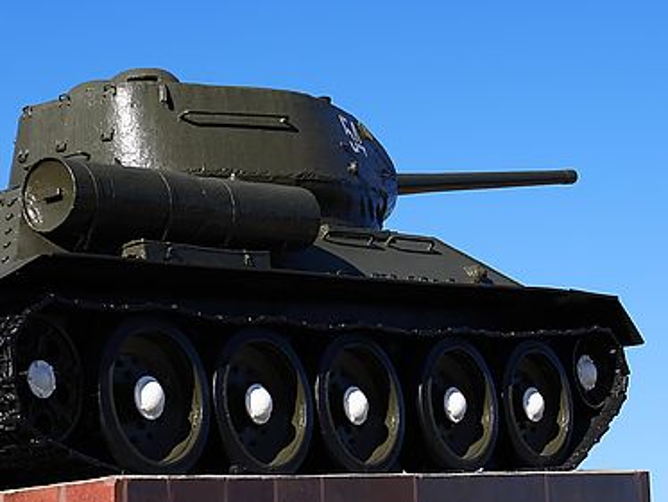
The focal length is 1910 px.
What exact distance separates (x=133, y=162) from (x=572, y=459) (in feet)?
16.0

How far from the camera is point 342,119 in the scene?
715 inches

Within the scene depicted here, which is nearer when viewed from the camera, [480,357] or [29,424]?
[29,424]

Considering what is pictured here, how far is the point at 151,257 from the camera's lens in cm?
1422

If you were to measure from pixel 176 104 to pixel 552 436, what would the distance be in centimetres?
456

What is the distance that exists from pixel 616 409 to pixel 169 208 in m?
5.39

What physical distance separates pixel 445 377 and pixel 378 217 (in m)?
2.55

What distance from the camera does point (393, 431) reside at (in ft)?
51.9

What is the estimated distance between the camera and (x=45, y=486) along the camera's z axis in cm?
1284

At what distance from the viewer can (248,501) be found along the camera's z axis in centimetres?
1329

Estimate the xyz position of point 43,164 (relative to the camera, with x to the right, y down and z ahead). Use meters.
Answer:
(-2.17, -0.65, 14.24)

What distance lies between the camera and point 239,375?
1497cm

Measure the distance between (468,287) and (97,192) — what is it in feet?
12.9

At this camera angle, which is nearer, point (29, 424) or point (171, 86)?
point (29, 424)

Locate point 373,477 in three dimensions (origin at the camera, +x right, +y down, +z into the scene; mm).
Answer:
(296, 1706, 14379)

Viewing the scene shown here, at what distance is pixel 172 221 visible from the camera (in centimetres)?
1454

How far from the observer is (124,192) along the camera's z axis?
14.2 metres

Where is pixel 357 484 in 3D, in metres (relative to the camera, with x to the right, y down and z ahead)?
(0.17, 1.74, 14.22)

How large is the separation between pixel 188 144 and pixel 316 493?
4.18 metres

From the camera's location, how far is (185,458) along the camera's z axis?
14154 millimetres

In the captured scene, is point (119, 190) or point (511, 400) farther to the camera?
point (511, 400)
